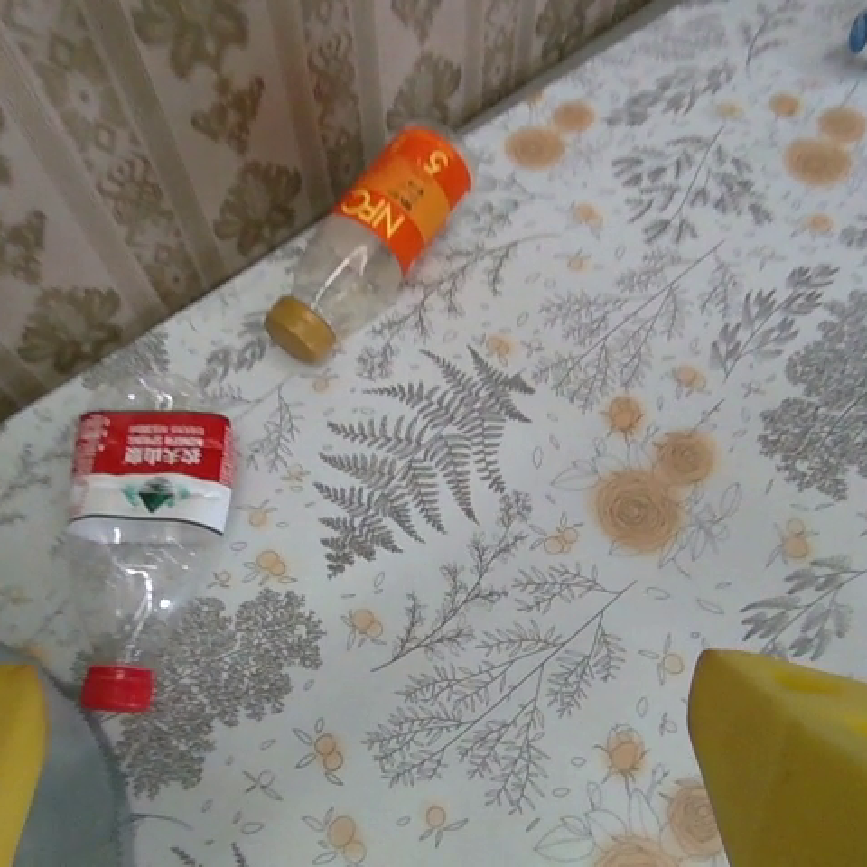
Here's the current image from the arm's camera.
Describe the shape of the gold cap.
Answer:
Short and cylindrical
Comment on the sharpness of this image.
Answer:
Slightly soft and grainy
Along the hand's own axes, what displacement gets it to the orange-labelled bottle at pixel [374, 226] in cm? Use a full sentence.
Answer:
Along the gripper's own axes, the orange-labelled bottle at pixel [374, 226] is offset from the fingertips by 1 cm right, 0 cm up and 34 cm forward.
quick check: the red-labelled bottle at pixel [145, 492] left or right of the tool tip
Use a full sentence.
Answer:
To grasp the red-labelled bottle at pixel [145, 492], the jaws have to slide left.
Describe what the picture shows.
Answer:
Two clear plastic bottles, one with an orange label and one with a red and white label, lie on a surface with a floral and leaf pattern, with yellow gripper fingers at the edges of the view.
